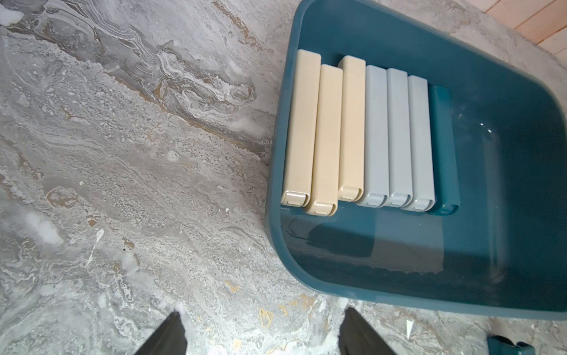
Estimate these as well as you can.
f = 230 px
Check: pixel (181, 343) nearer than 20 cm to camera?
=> yes
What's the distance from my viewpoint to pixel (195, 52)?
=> 23.6 cm
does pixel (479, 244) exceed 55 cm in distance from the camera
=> no
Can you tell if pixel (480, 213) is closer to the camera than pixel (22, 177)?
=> no
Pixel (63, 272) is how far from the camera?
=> 16.3 cm
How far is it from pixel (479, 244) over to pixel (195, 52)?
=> 39.8 cm
